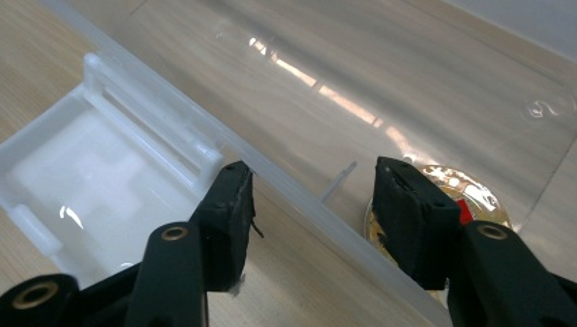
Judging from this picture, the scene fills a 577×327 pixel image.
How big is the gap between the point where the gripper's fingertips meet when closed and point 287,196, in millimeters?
70

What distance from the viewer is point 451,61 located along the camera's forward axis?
0.202m

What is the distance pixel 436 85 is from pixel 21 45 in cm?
31.0

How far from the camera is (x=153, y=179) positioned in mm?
190

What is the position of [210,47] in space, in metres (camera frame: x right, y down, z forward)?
(-0.057, -0.085, 0.217)

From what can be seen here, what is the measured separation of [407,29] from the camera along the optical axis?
21.2 cm

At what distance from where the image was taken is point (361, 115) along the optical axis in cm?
19.4

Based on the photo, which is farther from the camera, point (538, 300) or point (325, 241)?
point (325, 241)

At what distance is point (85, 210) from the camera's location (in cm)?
18.5

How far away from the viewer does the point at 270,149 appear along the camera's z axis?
0.191 meters

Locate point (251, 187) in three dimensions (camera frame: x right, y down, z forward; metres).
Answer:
(-0.012, 0.008, 0.093)

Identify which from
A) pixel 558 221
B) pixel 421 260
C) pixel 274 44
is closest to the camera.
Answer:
pixel 421 260

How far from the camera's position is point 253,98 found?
0.664 ft

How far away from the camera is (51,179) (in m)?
0.192

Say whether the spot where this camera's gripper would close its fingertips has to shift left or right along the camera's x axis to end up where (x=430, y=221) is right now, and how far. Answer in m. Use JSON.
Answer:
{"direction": "right", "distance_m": 0.025}

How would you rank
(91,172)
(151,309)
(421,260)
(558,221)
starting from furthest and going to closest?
(91,172) > (558,221) > (421,260) > (151,309)

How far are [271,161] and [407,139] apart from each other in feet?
0.287

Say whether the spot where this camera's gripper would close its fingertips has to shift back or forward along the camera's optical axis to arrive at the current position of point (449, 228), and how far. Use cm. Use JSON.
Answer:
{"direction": "back", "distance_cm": 4.2}

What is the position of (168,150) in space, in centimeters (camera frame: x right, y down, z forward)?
(-7.8, -0.8, 19.3)

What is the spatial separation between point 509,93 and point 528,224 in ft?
0.278

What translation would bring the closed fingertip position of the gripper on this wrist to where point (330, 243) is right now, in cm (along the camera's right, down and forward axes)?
(1.5, 4.0, 5.9)

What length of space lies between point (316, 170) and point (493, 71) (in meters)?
0.139

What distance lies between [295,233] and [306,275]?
2.4 cm

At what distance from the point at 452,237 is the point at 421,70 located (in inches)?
6.40

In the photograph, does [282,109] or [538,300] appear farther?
[282,109]

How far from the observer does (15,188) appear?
191 millimetres

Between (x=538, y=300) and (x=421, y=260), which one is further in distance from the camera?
(x=421, y=260)
